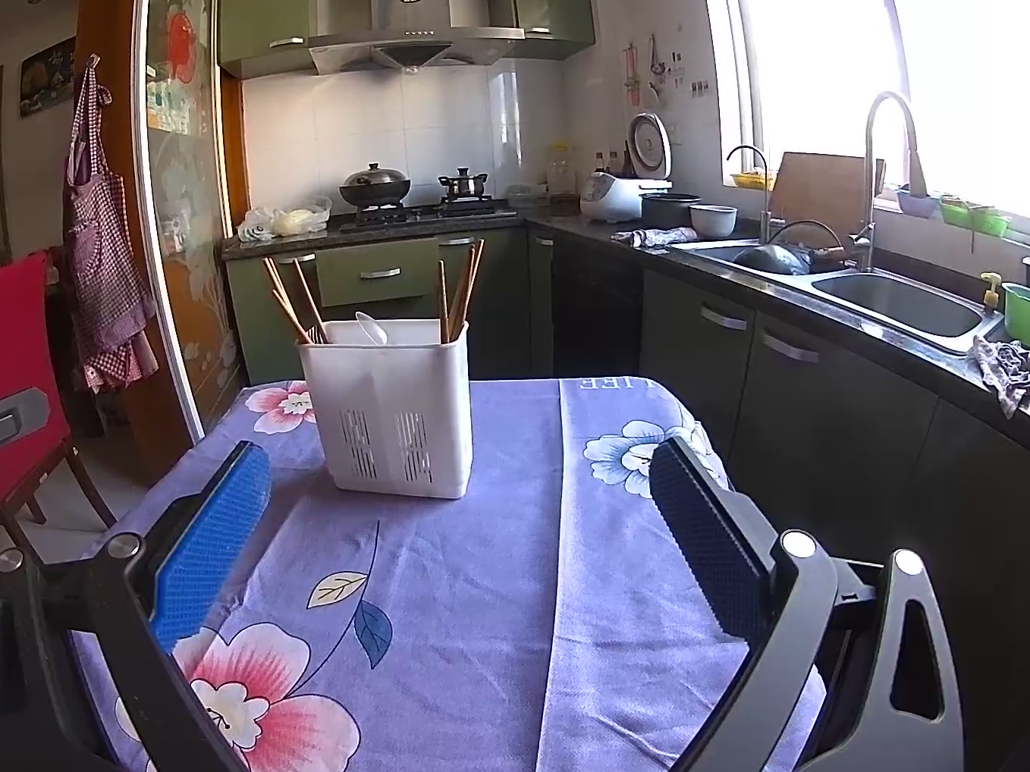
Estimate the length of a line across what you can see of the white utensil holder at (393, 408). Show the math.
Physical size ≈ 16.3 cm
Edge pixels: (382, 320), (389, 492)
Size in pixels = √((389 - 382)² + (492 - 320)²) = 172 px
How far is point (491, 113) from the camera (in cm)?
230.8
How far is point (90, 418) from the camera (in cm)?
183.4
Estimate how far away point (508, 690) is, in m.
0.218
